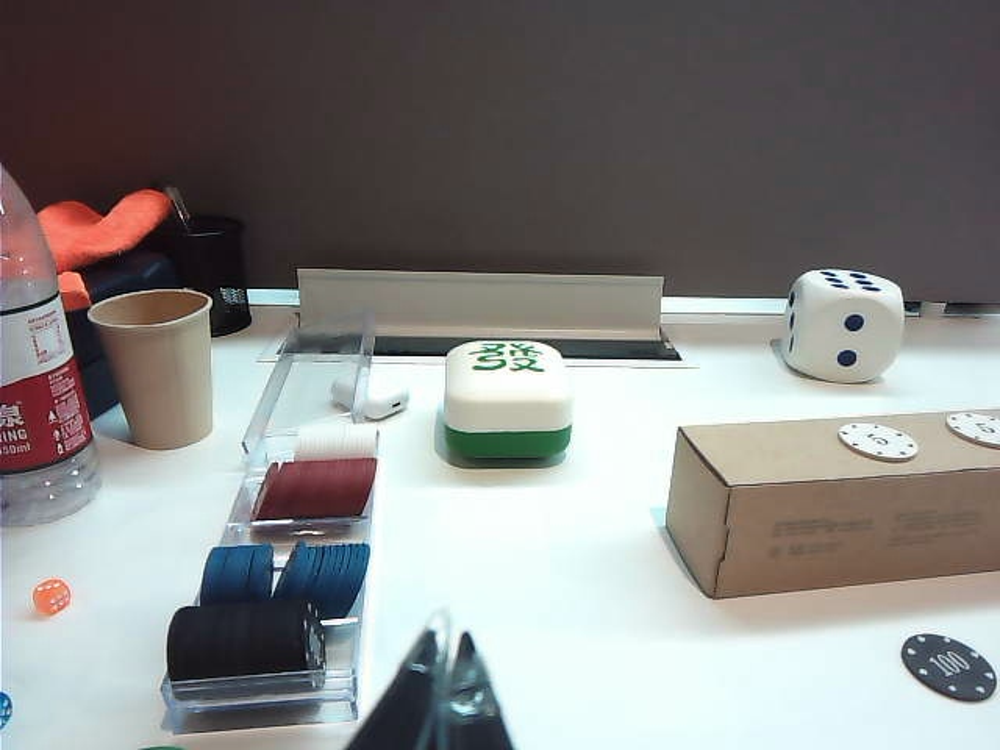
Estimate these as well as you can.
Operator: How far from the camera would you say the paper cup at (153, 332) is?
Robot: Around 44.8 centimetres
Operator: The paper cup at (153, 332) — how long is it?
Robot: Around 10.7 centimetres
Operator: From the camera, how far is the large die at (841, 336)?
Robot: Around 60.7 centimetres
